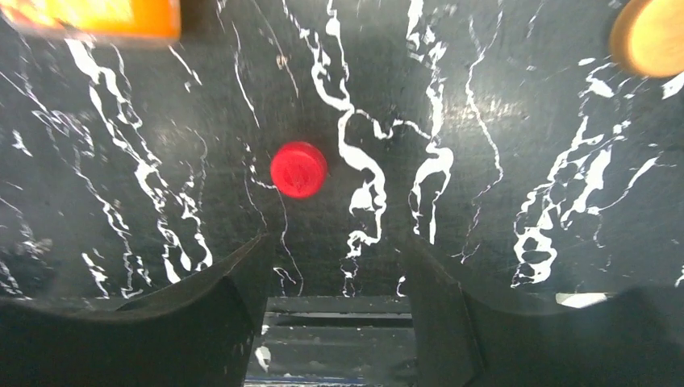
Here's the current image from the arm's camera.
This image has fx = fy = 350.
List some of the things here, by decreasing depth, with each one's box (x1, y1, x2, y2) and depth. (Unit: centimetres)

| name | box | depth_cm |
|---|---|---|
| red bottle cap | [270, 142, 327, 198] | 19.9 |
| round orange lid | [610, 0, 684, 77] | 15.2 |

